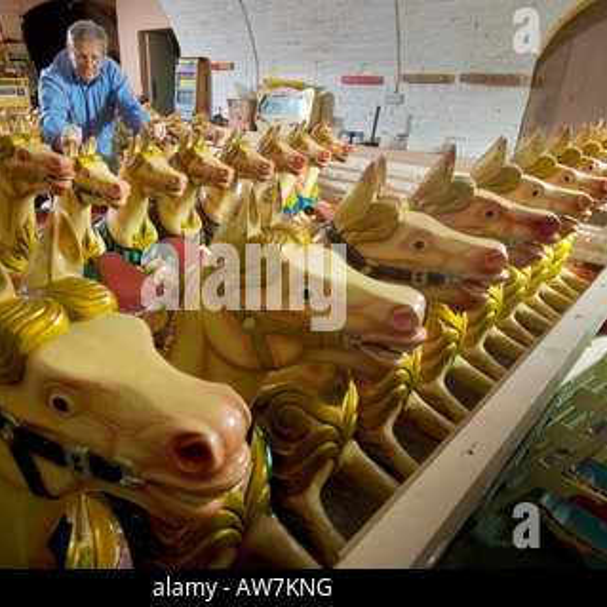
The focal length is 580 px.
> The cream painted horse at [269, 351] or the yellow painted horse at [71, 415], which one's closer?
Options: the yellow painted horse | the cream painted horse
the yellow painted horse
